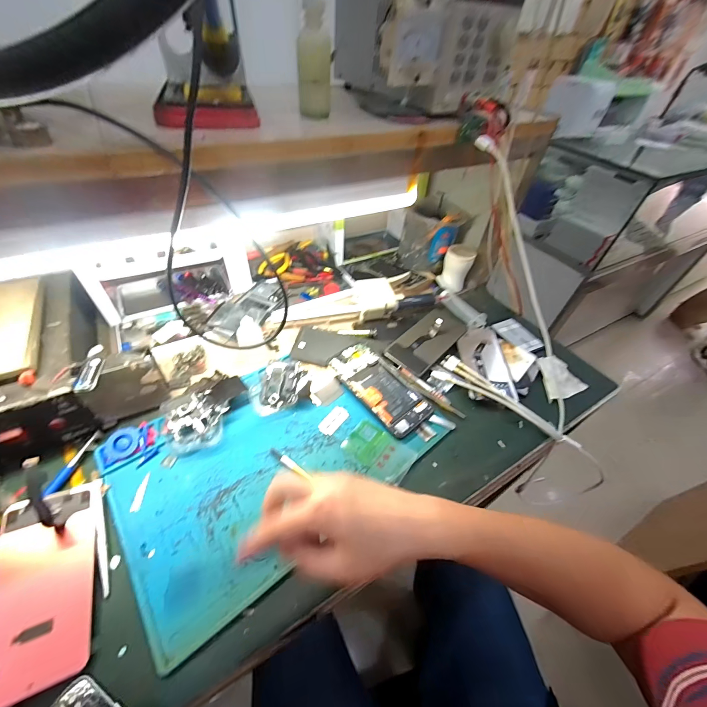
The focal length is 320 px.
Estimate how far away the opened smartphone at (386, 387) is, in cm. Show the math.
Edges: (343, 350), (419, 427)
Physical size across the line of sight ≈ 15.8 cm
Apparent size = √((419 - 343)² + (427 - 350)²) = 108 px
Distance = focal length · physical size / apparent size = 320 · 15.8 / 108 = 46.8 cm
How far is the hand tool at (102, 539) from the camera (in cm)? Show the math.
Edges: (97, 479), (105, 598)
Physical size across the line of sight ≈ 12.1 cm
Apparent size = √((105 - 97)² + (598 - 479)²) = 119 px
Distance = focal length · physical size / apparent size = 320 · 12.1 / 119 = 32.5 cm
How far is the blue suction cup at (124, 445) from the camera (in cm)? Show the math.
Edges: (102, 453), (140, 438)
Physical size across the line of sight ≈ 4.8 cm
Apparent size = √((140 - 102)² + (453 - 438)²) = 41 px
Distance = focal length · physical size / apparent size = 320 · 4.8 / 41 = 37.5 cm
